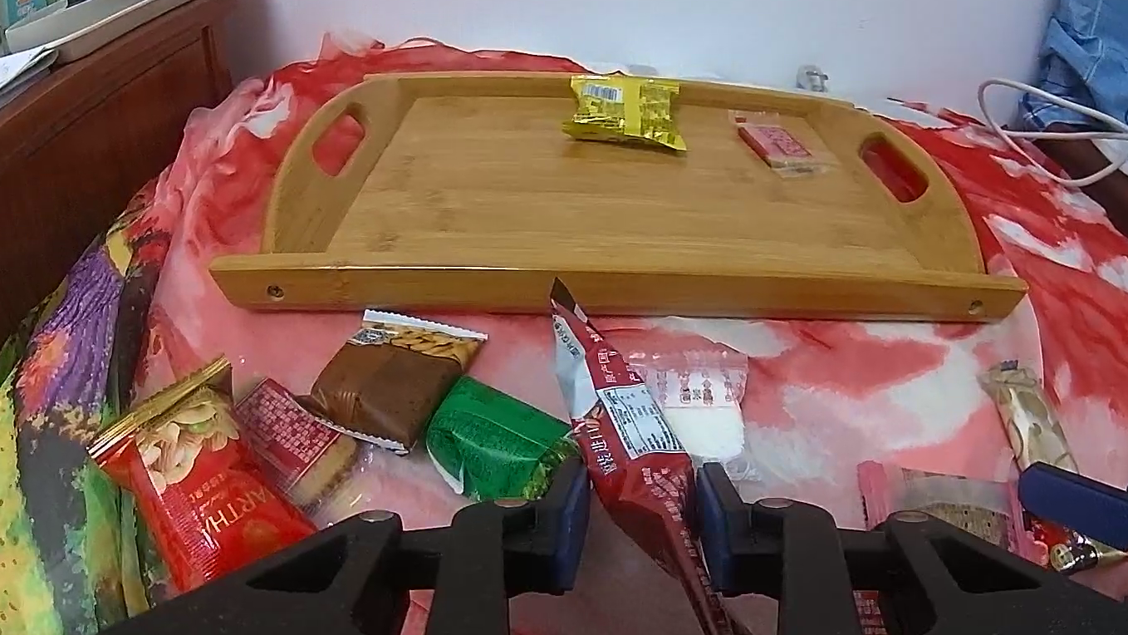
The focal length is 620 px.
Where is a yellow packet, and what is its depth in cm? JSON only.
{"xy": [627, 114], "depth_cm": 37.4}
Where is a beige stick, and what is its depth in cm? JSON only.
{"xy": [1034, 417], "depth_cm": 22.3}
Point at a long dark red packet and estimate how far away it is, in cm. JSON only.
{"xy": [627, 417], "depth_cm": 16.1}
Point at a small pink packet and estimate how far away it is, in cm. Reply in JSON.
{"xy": [781, 145], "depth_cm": 38.8}
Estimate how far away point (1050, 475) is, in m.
0.181
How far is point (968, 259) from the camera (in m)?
0.284
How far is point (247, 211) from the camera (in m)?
0.300
